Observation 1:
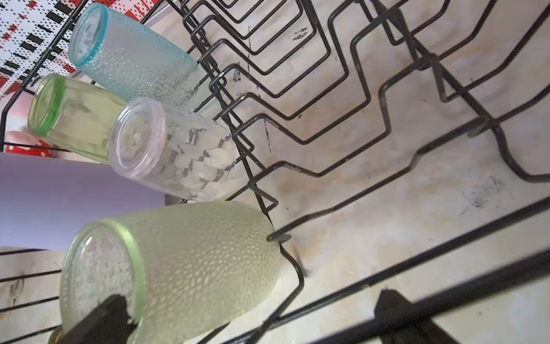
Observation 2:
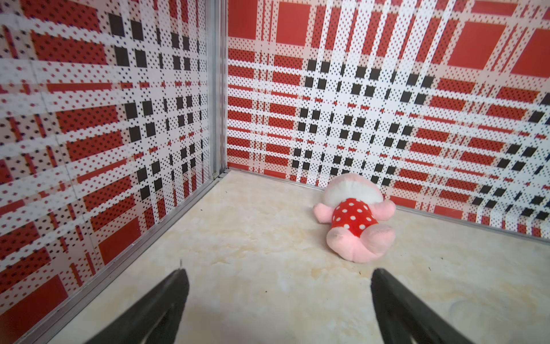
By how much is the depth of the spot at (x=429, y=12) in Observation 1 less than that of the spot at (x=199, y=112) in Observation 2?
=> 27.1 cm
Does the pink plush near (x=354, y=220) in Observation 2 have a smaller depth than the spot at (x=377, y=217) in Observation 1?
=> nope
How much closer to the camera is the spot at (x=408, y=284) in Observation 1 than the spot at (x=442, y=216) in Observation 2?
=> 33.9 cm
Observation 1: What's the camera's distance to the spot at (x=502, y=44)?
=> approximately 17.3 cm
